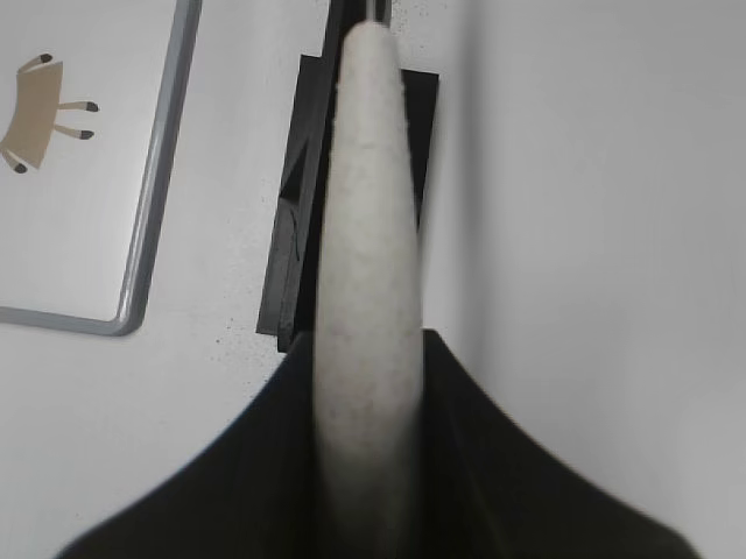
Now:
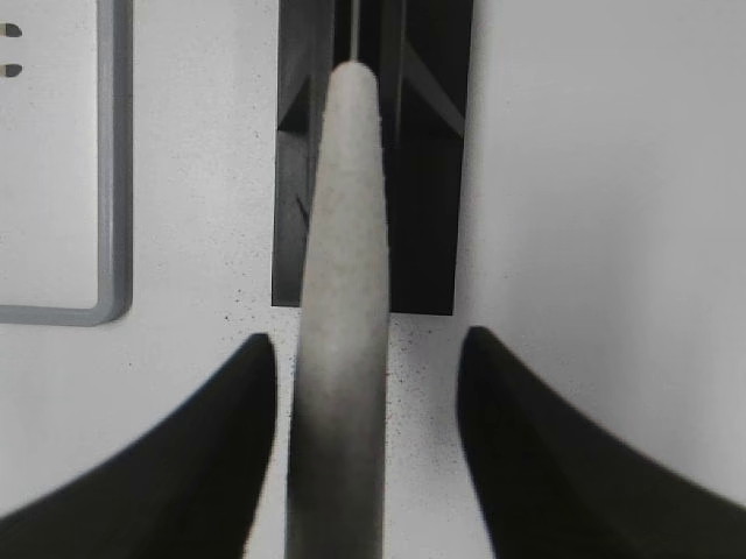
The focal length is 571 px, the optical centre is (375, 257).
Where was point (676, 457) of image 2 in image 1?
hidden
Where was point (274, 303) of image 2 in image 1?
[258, 331]
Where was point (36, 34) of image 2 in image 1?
[109, 111]
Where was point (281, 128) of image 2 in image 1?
[282, 195]
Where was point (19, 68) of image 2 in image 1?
[91, 133]
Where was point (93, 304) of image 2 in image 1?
[112, 317]
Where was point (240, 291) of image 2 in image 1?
[232, 320]
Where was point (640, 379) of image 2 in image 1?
[550, 423]
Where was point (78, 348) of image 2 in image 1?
[90, 356]
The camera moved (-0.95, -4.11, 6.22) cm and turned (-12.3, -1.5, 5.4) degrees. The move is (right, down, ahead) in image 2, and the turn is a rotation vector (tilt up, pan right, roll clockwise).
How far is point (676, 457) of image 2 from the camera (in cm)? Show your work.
In image 1: hidden, so can't triangulate
Depth ≈ 25.7 cm
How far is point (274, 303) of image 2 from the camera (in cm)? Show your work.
In image 1: (258, 331)
Lens distortion: small
Without the rotation = (258, 331) rotated by (12.3, 1.5, -5.4) degrees = (276, 218)
Disparity in y = 218 - 303 = -85 px
Pixels from centre = 218 - 257 = -39 px
Depth = (focal length · move down - pixels from centre · move ahead) / disparity = (571 · (-4.11) - (-39) · 6.22) / (-85) = (-2346.81 - (-242.58)) / (-85) = -2104.23 / (-85) = 24.8 cm
